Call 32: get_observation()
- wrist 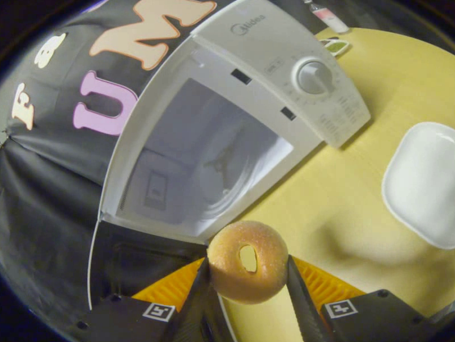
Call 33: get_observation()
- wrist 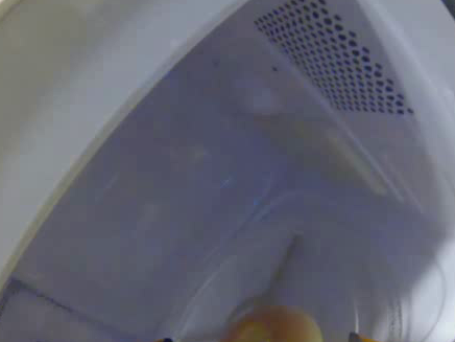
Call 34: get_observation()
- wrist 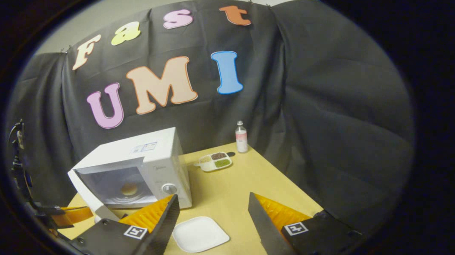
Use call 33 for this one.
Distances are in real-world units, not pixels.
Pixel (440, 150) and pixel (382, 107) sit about 2.8 centimeters from each other.
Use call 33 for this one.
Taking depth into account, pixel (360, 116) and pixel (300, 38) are 4.5 centimeters apart.
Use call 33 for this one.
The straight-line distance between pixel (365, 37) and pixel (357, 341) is 13.1 centimeters.
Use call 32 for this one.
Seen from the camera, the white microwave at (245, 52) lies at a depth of 12.1 centimeters.
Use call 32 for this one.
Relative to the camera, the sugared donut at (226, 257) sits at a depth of 12.0 centimeters.
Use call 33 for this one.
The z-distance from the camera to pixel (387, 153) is 13.8 centimeters.
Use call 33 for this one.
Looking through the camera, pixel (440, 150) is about 10.3 centimeters away.
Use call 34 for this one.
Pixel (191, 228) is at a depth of 28.2 centimeters.
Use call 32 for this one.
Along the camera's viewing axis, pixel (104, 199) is 25.0 centimeters out.
